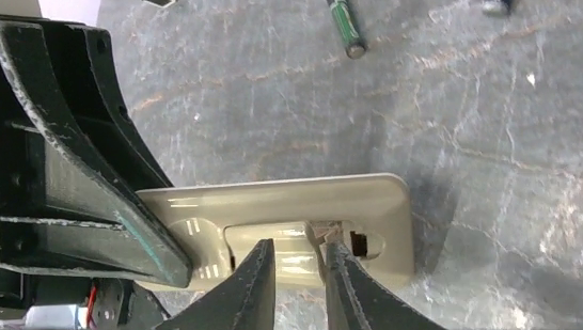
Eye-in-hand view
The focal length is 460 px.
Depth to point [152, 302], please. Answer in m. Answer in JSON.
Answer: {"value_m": 0.399}
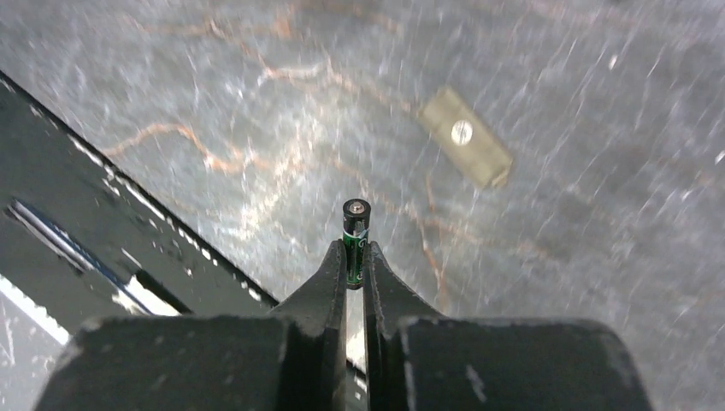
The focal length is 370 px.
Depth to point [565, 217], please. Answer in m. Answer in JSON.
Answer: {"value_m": 0.202}
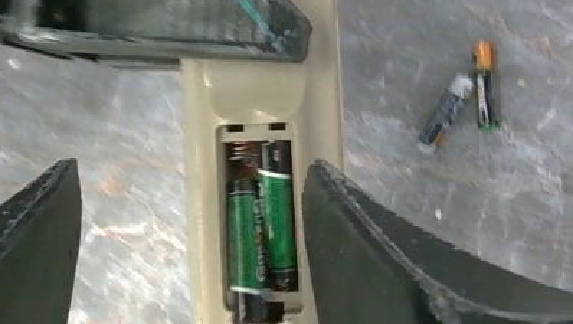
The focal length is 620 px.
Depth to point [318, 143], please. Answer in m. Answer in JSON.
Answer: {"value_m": 0.188}
